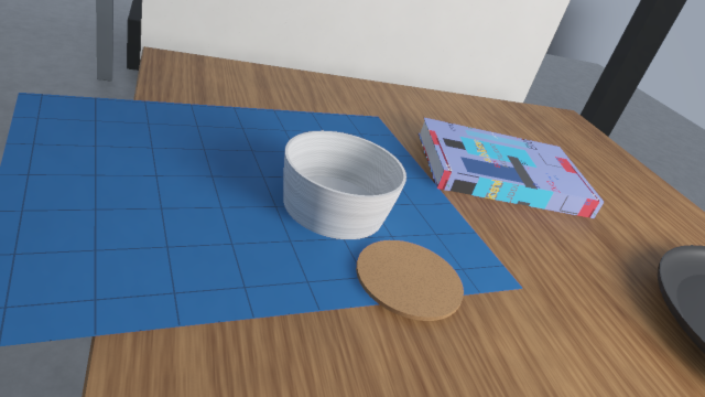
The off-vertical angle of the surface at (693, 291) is 90 degrees.
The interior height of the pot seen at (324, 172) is 5 centimetres.
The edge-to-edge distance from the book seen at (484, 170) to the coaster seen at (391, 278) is 12 centimetres.
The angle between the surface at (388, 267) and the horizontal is 0 degrees.
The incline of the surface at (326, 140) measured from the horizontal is 84 degrees.
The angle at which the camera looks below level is 32 degrees.
